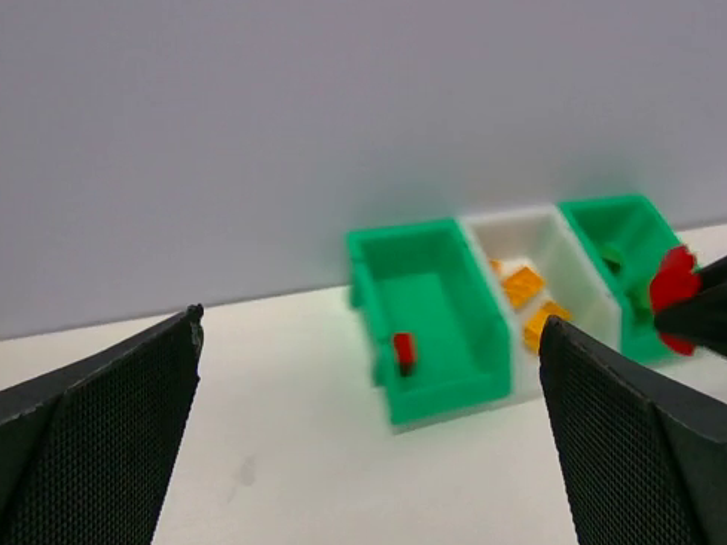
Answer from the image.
What is the range offset of pixel [460, 242] behind pixel [403, 83]? Tell me briefly.
Pixel [460, 242] is farther from the camera than pixel [403, 83] by 139 millimetres.
Does the camera see pixel [619, 314] from a shorter distance than pixel [637, 266]?
Yes.
How far from the camera would you say pixel [249, 199] is? Tell me briefly.
Looking through the camera, pixel [249, 199] is about 515 millimetres away.
